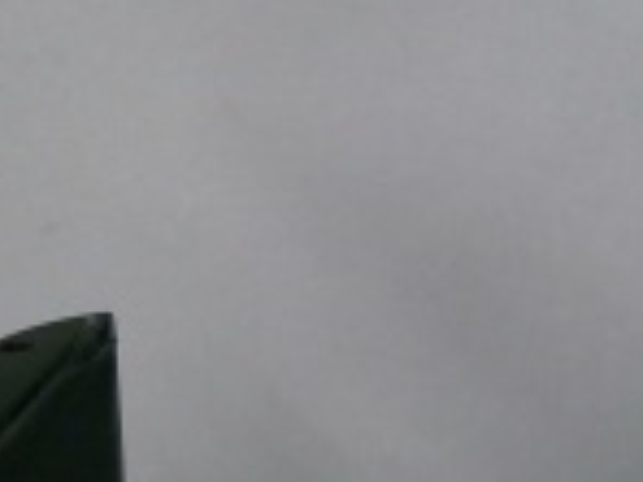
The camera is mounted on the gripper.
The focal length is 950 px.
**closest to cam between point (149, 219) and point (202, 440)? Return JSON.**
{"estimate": "point (202, 440)"}

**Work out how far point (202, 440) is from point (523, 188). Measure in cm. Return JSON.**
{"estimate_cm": 7.1}

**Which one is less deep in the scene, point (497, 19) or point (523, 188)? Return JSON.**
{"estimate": "point (523, 188)"}

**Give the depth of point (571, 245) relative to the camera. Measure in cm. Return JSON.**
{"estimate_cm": 15.8}

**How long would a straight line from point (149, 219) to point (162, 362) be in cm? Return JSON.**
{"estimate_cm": 3.0}

